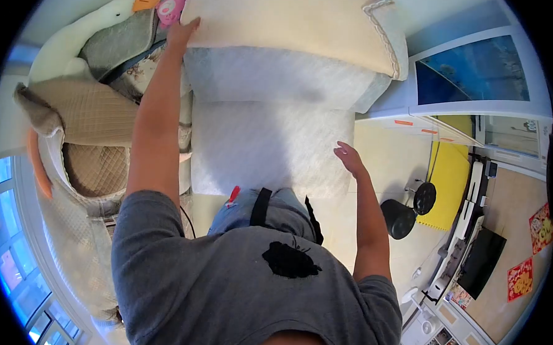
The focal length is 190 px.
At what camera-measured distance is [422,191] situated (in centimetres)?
134.9

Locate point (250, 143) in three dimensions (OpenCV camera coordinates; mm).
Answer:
(-127, -143, 913)

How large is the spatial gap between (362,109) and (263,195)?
72.2 centimetres

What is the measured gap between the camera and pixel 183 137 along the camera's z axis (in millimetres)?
882

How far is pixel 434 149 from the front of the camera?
1.414 meters

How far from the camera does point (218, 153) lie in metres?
0.917

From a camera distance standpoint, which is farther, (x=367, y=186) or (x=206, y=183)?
(x=206, y=183)

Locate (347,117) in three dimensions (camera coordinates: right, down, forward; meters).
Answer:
(0.389, -0.304, 0.957)

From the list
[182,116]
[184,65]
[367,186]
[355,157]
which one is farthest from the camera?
[182,116]

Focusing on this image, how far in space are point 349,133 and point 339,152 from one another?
18.76 inches

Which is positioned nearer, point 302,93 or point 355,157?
point 355,157

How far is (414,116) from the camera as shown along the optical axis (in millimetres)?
717

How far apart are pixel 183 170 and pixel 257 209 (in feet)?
2.191

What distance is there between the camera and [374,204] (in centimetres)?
45.5

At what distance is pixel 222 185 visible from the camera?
0.965 m

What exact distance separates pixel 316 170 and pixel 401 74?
0.642m

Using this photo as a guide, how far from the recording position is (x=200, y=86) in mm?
736

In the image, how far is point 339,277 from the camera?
0.852 feet

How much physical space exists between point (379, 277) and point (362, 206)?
23.4 centimetres

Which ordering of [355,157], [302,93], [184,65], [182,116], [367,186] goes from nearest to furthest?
1. [367,186]
2. [355,157]
3. [184,65]
4. [302,93]
5. [182,116]

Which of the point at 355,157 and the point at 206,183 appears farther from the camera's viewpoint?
the point at 206,183

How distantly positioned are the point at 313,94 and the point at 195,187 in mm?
777

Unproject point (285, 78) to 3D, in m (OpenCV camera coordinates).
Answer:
(0.038, -0.372, 0.684)
